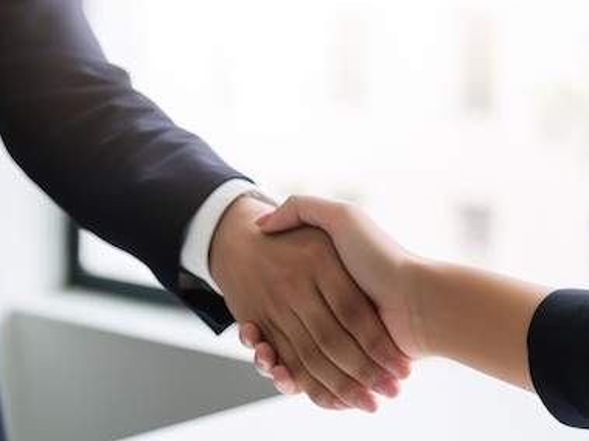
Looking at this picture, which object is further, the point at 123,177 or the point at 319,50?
the point at 319,50

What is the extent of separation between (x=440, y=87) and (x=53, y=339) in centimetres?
104

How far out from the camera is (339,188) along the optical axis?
2637 millimetres

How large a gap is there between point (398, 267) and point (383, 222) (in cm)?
125

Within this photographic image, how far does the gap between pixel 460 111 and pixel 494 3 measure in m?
0.24

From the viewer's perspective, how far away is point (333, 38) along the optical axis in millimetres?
2562

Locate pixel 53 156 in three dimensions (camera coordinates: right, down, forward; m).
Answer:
(-0.30, -0.08, 1.49)

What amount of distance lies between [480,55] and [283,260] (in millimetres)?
1126

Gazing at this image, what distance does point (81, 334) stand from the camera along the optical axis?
2.66 m

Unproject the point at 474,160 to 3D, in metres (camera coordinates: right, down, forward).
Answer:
(0.37, -0.12, 2.48)

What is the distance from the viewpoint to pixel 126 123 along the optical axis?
57.6 inches

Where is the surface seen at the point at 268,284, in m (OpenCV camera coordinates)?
(-0.03, 0.08, 1.42)

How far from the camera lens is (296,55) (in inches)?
103

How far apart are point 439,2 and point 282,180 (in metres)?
0.57

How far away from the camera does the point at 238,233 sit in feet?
4.61

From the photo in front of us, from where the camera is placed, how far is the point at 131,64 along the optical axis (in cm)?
295

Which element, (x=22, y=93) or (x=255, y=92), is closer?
(x=22, y=93)

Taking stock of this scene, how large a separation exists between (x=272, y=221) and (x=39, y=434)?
5.13ft

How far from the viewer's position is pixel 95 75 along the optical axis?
59.8 inches

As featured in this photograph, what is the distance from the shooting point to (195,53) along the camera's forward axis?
2826 mm
